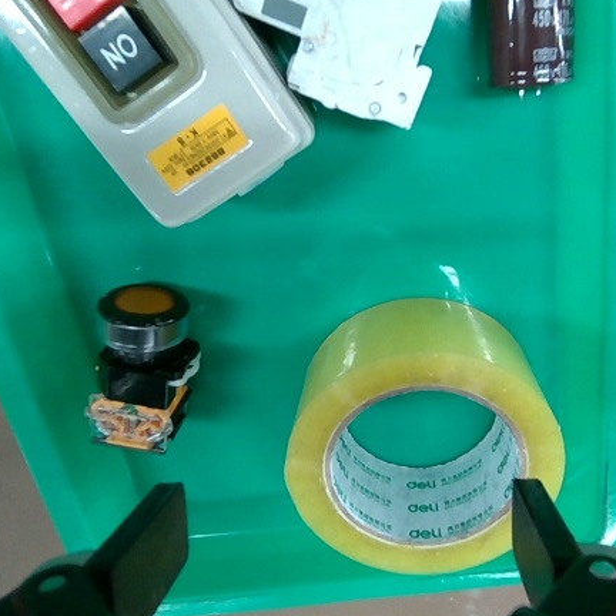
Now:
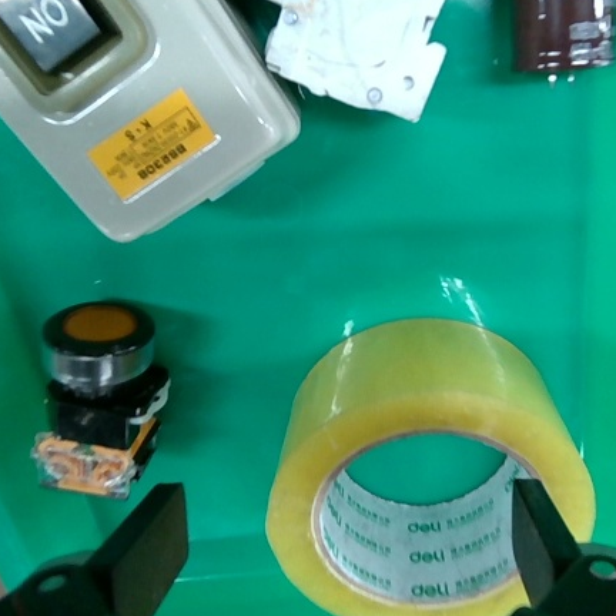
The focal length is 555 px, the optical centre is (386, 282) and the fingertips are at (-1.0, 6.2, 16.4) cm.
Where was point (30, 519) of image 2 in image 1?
[81, 473]
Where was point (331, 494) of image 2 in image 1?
[339, 451]
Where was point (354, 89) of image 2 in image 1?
[358, 103]
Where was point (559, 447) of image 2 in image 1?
[532, 401]
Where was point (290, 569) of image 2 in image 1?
[304, 511]
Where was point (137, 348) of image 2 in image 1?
[175, 321]
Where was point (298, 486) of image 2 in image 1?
[312, 435]
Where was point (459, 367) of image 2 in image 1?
[448, 334]
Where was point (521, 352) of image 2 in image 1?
[502, 327]
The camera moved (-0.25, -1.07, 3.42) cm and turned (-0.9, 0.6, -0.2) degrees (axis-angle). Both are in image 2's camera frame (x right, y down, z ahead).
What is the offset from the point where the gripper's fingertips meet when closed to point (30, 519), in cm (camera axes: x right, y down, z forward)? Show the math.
Same point in image 1: (81, 473)
Lens distortion: small
Corrected for the turn = (81, 473) rotated by (0.9, -0.6, 0.2) degrees = (74, 463)
Disparity in y = 463 - 519 = -56 px
Pixels from centre = 463 - 282 = 181 px
Depth = (focal length * move down - pixels from centre * move ahead) / disparity = (555 * (-1.07) - 181 * 3.42) / (-56) = (-593.85 - 619.02) / (-56) = -1212.87 / (-56) = 21.7 cm
Right of the camera: about -14.1 cm
Down from the camera: about 9.3 cm
Offset = (right, down, depth) - fingertips = (-14.1, 9.3, 21.7) - (-1.0, 6.2, 16.4) = (-13.1, 3.1, 5.3) cm
Between the fingers? no
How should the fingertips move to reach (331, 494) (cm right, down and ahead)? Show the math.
Same point in image 1: (339, 451)
Lens distortion: small
Corrected for the turn = (339, 451) rotated by (0.9, -0.6, 0.2) degrees = (333, 441)
Disparity in y = 441 - 494 = -53 px
Pixels from centre = 441 - 282 = 159 px
Depth = (focal length * move down - pixels from centre * move ahead) / disparity = (555 * (-1.07) - 159 * 3.42) / (-53) = (-593.85 - 543.78) / (-53) = -1137.63 / (-53) = 21.5 cm
Right of the camera = (x - centre x) * depth / focal length = (331 - 386) * 21.5 / 555 = -2.1 cm
Down from the camera = (y - centre y) * depth / focal length = (494 - 282) * 21.5 / 555 = 8.2 cm
Offset = (right, down, depth) - fingertips = (-2.1, 8.2, 21.5) - (-1.0, 6.2, 16.4) = (-1.1, 2.0, 5.1) cm
Between the fingers? no
